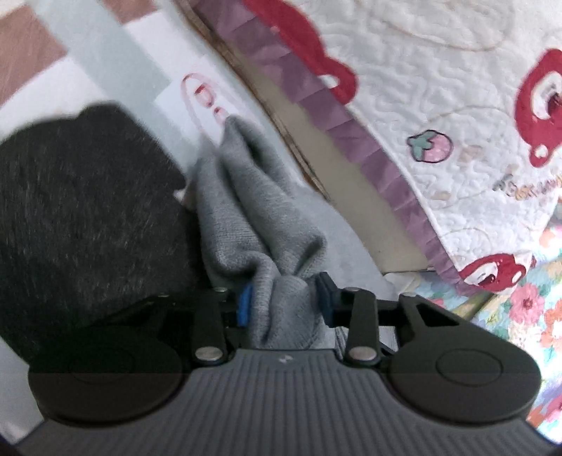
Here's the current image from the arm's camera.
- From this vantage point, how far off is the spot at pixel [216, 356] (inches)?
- Roughly 2.4 in.
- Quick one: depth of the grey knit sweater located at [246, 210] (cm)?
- Roughly 16.1 cm.
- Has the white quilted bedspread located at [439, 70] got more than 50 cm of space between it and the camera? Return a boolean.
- False
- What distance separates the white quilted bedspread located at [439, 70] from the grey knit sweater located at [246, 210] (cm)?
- Roughly 28.9 cm.
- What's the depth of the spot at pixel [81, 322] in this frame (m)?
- Roughly 0.093 m.
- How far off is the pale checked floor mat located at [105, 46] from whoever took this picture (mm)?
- Roughly 123 mm.
